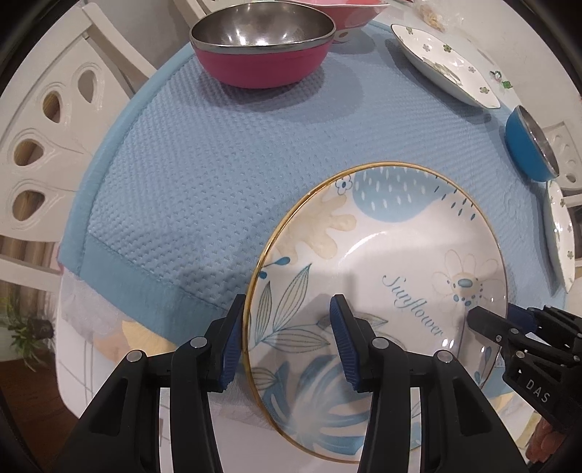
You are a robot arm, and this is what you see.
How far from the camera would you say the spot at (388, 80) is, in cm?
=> approximately 17.8cm
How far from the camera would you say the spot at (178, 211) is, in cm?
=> approximately 13.7cm
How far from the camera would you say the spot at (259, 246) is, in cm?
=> approximately 13.5cm
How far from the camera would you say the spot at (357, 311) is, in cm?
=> approximately 12.3cm
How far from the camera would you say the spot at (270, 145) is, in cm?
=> approximately 15.1cm
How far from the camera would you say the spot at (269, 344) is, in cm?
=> approximately 10.6cm
